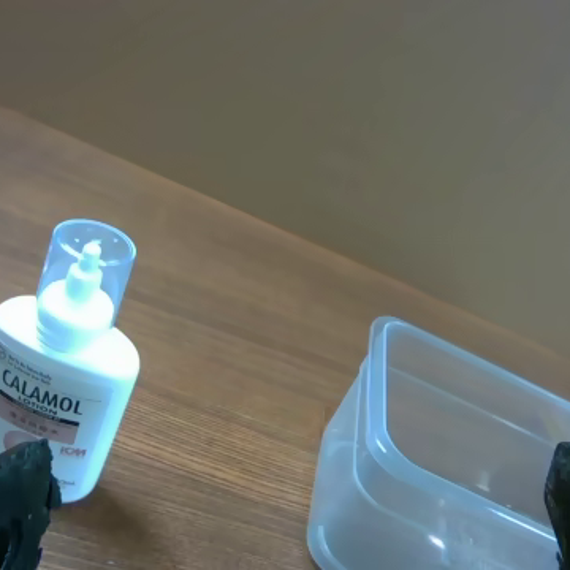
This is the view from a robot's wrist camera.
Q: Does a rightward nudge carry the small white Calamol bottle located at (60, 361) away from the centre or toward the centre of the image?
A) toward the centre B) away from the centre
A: A
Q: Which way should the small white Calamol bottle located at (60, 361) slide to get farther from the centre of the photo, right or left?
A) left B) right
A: A
